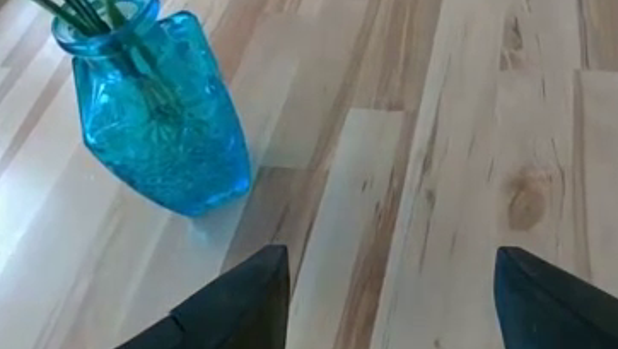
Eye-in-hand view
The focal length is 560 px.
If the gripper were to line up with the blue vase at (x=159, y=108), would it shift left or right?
Left
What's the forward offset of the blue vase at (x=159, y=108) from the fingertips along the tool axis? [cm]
About 15.0 cm
